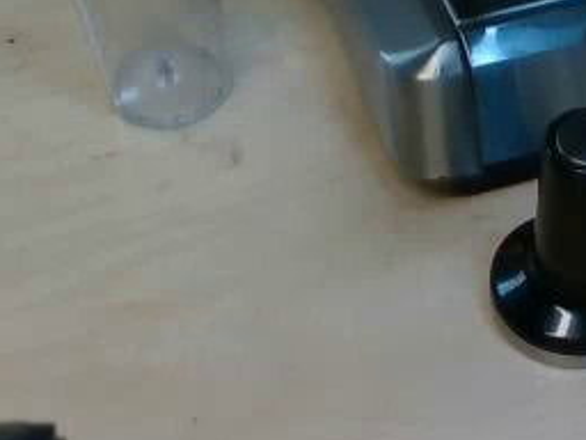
Input: Which lies at the greater depth: the black knob at pixel 577,246 or the spot at pixel 353,65? Use a full sentence.
Output: From the camera's viewpoint, the farther of the black knob at pixel 577,246 and the spot at pixel 353,65 is the spot at pixel 353,65.
Input: depth from camera for the spot at pixel 339,260
(in centimeters) Use a full sentence.
Output: Seen from the camera, the spot at pixel 339,260 lies at a depth of 41.5 centimetres.
Input: Which one's nearer, the spot at pixel 422,85 or the spot at pixel 273,88? Use a full sentence.
Output: The spot at pixel 422,85 and the spot at pixel 273,88 differ in depth, and the closer of them is the spot at pixel 422,85.
Input: What depth would a depth sensor at the camera report for the spot at pixel 479,65? (in centimeters) Use a full sentence.
Output: The camera sees the spot at pixel 479,65 at a depth of 39.0 centimetres.
Input: Camera-to-spot at pixel 454,250 range? (in centimeters) Use a full sentence.
Output: The spot at pixel 454,250 is at a depth of 41.4 centimetres.
